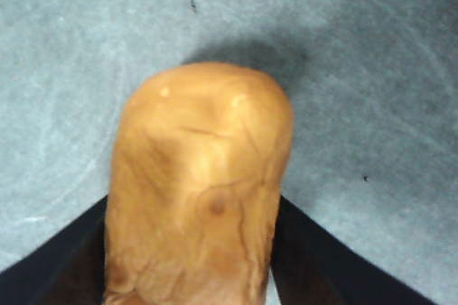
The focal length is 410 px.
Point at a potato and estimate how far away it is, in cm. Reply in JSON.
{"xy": [199, 165], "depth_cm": 8.9}
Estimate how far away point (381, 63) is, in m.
0.126
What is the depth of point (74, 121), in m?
0.146
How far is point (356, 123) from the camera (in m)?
0.131
